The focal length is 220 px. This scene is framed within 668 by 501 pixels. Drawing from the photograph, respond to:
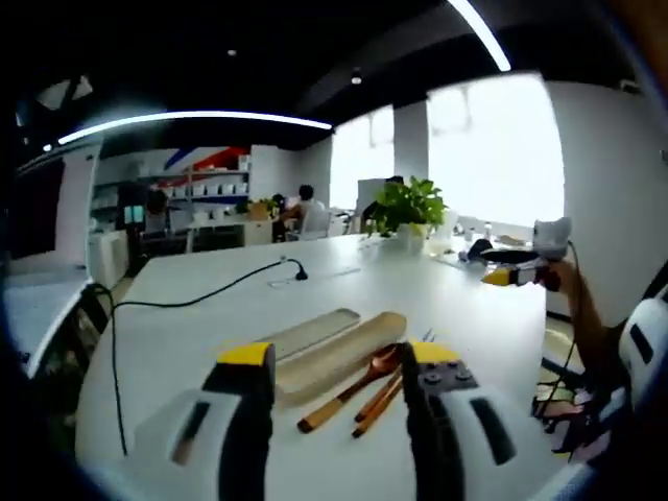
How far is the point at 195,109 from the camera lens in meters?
2.39

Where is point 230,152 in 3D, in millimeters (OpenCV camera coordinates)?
(-2523, -2160, 4205)

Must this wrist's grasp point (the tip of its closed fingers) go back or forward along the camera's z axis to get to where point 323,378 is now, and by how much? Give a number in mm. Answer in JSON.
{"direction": "forward", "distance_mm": 93}

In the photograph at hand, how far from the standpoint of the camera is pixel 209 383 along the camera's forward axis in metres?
0.06

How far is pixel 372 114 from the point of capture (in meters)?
3.20

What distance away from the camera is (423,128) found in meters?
2.50

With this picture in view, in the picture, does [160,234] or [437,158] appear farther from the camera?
[160,234]

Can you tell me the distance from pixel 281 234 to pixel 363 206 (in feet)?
4.10

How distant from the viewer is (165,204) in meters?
3.10

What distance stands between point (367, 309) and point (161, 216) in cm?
434.9

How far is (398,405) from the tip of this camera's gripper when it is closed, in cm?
15.5

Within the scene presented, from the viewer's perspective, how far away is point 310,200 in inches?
115.78

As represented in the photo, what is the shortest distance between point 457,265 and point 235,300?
0.75m

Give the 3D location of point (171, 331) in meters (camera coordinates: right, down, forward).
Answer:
(-0.302, 0.150, 0.283)

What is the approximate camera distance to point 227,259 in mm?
795

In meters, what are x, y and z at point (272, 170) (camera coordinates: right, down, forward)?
(-1.608, -1.825, 4.800)

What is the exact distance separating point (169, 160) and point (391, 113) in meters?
4.49

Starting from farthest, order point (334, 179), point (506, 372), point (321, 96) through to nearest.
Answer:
point (334, 179) > point (321, 96) > point (506, 372)

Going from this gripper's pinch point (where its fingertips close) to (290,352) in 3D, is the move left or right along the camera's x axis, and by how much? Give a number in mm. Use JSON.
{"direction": "left", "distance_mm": 70}

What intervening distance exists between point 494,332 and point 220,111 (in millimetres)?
3965

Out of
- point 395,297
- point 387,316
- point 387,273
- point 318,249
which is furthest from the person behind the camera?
point 318,249

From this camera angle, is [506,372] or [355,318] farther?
[355,318]

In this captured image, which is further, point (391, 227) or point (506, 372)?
point (391, 227)

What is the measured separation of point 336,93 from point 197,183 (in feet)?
10.84

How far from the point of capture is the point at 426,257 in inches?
35.71

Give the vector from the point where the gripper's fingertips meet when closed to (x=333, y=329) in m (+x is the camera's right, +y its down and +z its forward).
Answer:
(-0.010, 0.089, 0.230)

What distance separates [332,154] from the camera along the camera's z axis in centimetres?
422.2
